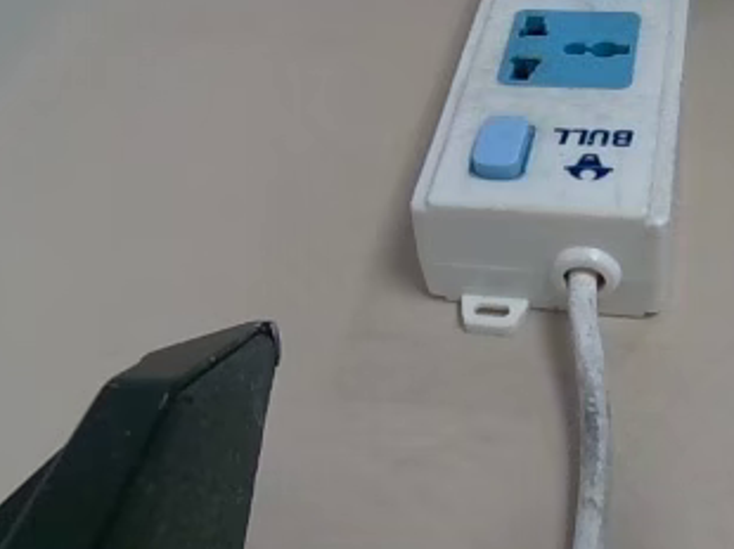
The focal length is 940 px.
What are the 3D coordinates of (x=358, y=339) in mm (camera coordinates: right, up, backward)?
(-1, -15, -220)

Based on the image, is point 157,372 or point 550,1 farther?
point 550,1

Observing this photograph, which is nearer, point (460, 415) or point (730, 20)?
point (460, 415)

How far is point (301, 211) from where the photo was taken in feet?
0.825

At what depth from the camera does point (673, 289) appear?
20.7cm

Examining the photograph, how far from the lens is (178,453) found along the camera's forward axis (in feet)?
0.250

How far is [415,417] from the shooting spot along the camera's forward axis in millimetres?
202

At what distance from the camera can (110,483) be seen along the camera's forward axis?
69 mm

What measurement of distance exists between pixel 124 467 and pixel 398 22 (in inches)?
9.90

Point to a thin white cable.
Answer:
[588,517]

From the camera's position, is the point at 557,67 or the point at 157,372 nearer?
the point at 157,372

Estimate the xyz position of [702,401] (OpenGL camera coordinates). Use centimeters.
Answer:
(6.9, -2.6, -18.6)

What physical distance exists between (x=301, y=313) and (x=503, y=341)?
1.93 inches

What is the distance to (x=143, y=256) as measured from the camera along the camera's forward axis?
249 millimetres

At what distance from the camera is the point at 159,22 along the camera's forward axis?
1.056 ft

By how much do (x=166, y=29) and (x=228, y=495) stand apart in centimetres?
25.9

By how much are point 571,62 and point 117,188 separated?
13.0cm

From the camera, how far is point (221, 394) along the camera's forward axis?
85mm
